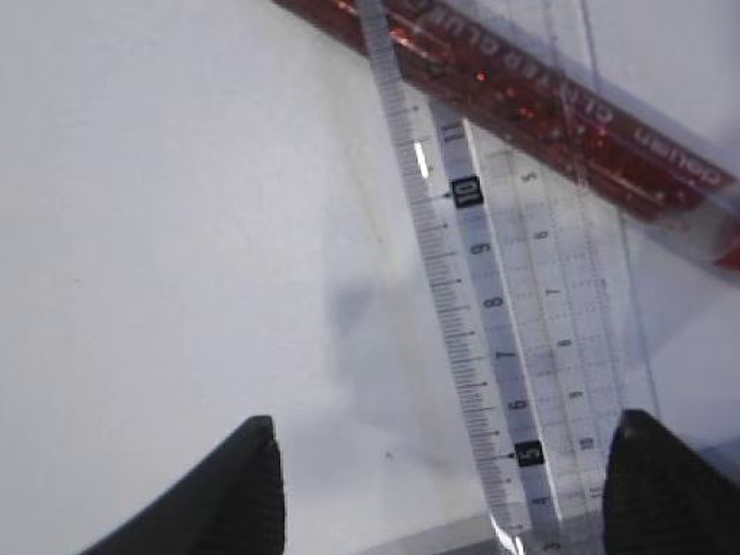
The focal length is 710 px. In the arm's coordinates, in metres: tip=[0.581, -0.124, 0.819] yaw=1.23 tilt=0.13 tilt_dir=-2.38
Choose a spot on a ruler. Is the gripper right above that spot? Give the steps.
Ruler: pixel (510, 328)
Going straight down, the gripper lands at: (447, 399)
Gap right in the image ≈ 0.011 m
Gap up in the image ≈ 0.014 m
Image right, in the arm's axes = (cos(yaw), sin(yaw)) = (cos(1.23), sin(1.23)) = (0.334, 0.942)
Image up, in the arm's axes = (-sin(yaw), cos(yaw)) = (-0.942, 0.334)
Move = gap right × image right + gap up × image up = 0.011 × (0.334, 0.942) + 0.014 × (-0.942, 0.334) = (-0.010, 0.015) m
Target = tip + move = (0.581, -0.124) + (-0.010, 0.015) = (0.571, -0.109) m
Distance to move = √((-0.010)² + 0.015²) = 0.018 m
Lined up (within 0.02 m)? 0.018 < 0.02, so yes
